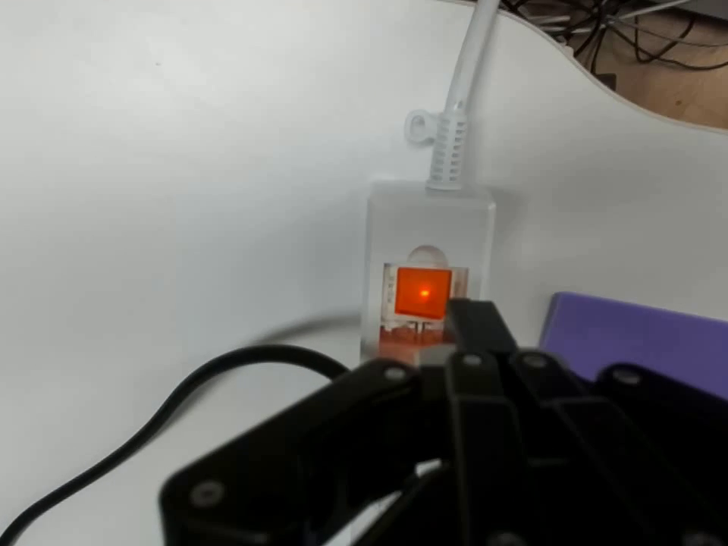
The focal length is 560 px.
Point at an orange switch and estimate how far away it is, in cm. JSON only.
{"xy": [422, 283], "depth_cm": 21.9}
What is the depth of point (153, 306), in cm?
26.6
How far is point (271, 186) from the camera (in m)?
0.246
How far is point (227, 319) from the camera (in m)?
0.267
